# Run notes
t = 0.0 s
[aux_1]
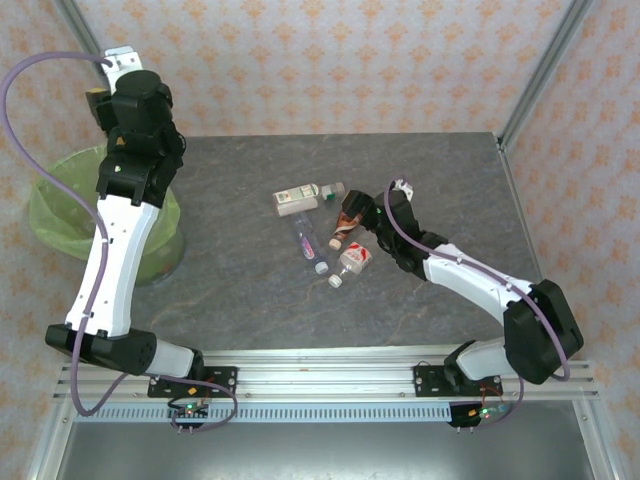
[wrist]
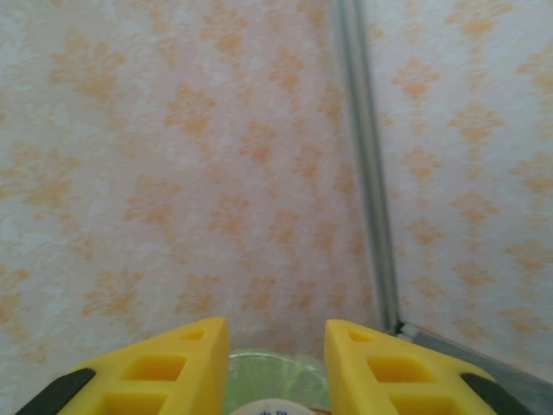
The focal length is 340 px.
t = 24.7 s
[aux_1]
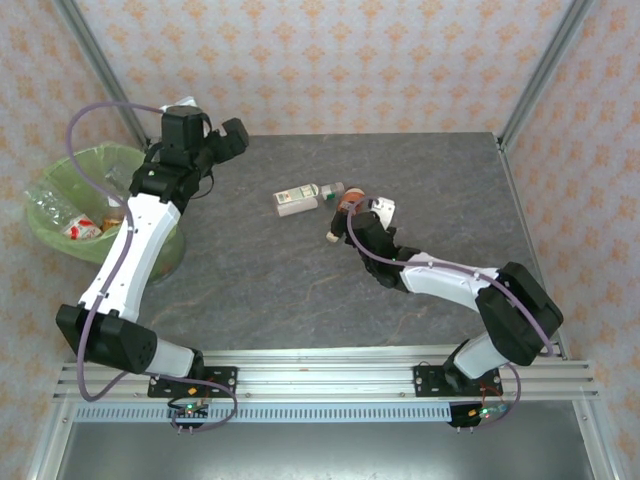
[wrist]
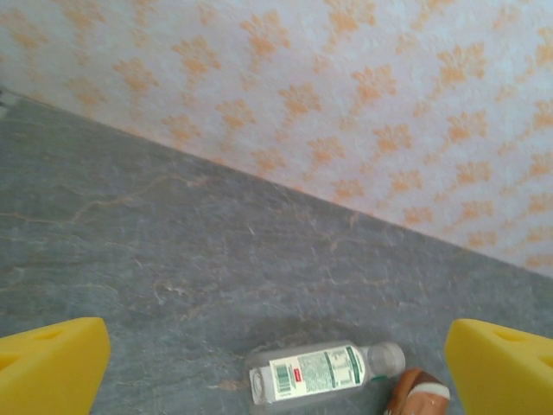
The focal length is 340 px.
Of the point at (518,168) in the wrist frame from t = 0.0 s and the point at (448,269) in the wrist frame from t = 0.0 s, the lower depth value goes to the point at (518,168) in the wrist frame from t = 0.0 s.
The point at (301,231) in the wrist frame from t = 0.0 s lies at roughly 0.479 m from the camera.
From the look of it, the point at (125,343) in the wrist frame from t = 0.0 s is 0.330 m from the camera.
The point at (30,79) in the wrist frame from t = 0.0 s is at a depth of 0.245 m.
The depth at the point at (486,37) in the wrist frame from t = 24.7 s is 0.355 m.
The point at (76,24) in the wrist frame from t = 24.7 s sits 0.406 m from the camera.
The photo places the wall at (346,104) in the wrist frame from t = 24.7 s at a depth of 0.442 m.
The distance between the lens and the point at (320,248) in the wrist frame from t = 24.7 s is 0.533 m.
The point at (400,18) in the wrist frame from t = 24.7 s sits 0.352 m from the camera.
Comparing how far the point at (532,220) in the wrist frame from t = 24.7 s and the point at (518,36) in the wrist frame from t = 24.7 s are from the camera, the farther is the point at (532,220) in the wrist frame from t = 24.7 s.
